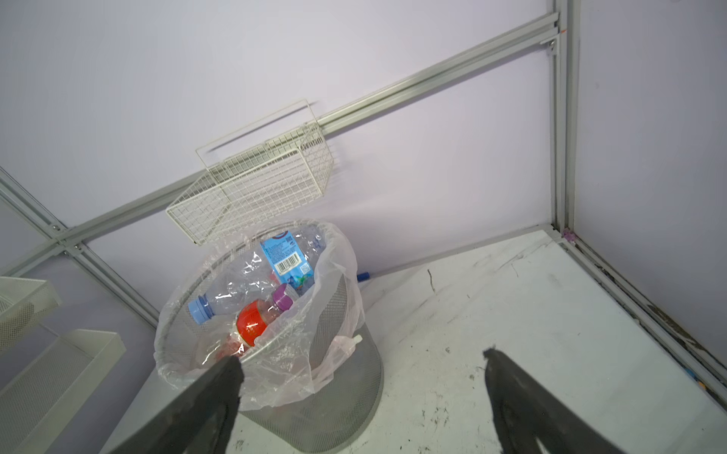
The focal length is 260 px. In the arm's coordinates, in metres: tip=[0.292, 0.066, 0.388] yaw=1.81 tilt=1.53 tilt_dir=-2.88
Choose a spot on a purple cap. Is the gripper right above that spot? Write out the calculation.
Purple cap: pixel (284, 295)
Where the gripper would land: below the picture
Offset right in the picture ≈ -0.141 m
Offset up in the picture ≈ 0.180 m
Picture right, in the arm's axes = (cos(yaw), sin(yaw)) = (cos(1.81), sin(1.81)) = (-0.237, 0.972)
Picture up, in the arm's axes = (-sin(yaw), cos(yaw)) = (-0.972, -0.237)
Move = offset right × picture right + offset up × picture up = -0.141 × (-0.237, 0.972) + 0.180 × (-0.972, -0.237) = (-0.142, -0.180) m
Target = tip + move = (0.292, 0.066) + (-0.142, -0.180) = (0.150, -0.114) m
Distance to move = √((-0.142)² + (-0.180)²) = 0.229 m
Lined up (within 0.02 m)? 0.229 ≥ 0.02, so no
